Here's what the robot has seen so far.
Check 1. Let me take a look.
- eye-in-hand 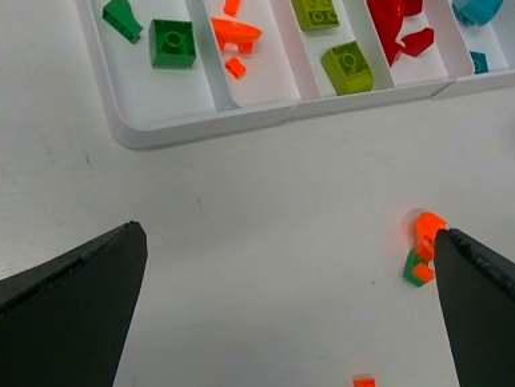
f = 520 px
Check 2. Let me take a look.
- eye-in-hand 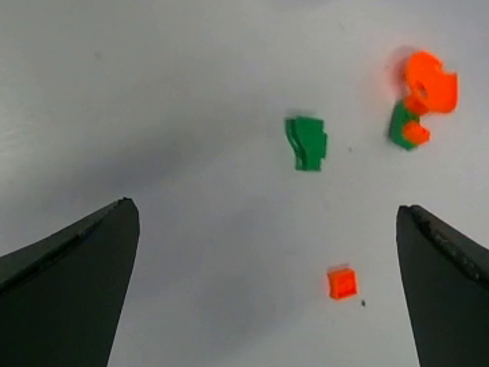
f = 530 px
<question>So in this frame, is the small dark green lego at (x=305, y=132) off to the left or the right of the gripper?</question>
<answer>right</answer>
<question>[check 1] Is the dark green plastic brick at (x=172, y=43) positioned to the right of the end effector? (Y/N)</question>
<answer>N</answer>
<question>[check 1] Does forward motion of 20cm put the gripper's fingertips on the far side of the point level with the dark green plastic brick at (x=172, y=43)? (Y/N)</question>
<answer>N</answer>
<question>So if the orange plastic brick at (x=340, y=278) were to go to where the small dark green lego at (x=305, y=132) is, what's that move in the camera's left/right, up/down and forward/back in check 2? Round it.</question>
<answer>left by 2cm, up by 9cm, back by 1cm</answer>
